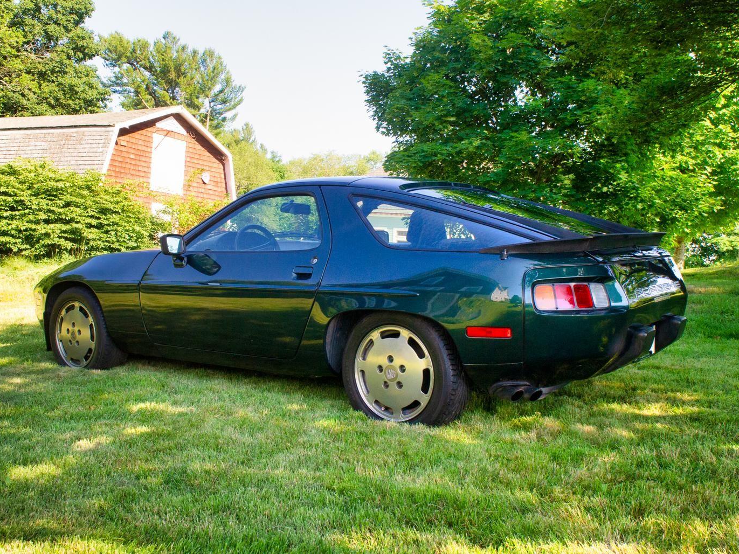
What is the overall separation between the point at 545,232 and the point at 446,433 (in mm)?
1186

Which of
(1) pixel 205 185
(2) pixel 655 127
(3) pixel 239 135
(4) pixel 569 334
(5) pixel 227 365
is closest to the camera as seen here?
(4) pixel 569 334

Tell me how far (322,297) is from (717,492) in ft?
7.08

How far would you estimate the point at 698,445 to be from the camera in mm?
2857

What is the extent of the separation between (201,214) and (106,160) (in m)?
3.63

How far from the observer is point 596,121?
538 inches

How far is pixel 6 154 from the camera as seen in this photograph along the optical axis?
20929 millimetres

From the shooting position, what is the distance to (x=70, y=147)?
19933mm

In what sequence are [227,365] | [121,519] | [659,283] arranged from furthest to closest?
[227,365], [659,283], [121,519]

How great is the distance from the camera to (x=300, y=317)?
3.67 m

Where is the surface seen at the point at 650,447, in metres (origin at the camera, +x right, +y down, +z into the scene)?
(1.33, 0.81, 2.87)

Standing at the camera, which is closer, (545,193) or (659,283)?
(659,283)

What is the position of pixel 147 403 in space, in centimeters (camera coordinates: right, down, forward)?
(-139, 79, 371)

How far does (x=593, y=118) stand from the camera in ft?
48.0

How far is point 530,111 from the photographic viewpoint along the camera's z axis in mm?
16290

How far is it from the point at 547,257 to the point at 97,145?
19780 millimetres

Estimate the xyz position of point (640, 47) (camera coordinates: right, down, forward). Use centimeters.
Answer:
(358, -305, 804)

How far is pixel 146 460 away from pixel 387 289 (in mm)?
1489

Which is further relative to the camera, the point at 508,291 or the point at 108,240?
the point at 108,240

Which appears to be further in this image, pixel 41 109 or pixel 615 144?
pixel 41 109

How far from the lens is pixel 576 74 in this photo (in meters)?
16.5

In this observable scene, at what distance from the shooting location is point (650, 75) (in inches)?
355

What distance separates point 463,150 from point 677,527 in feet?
47.5
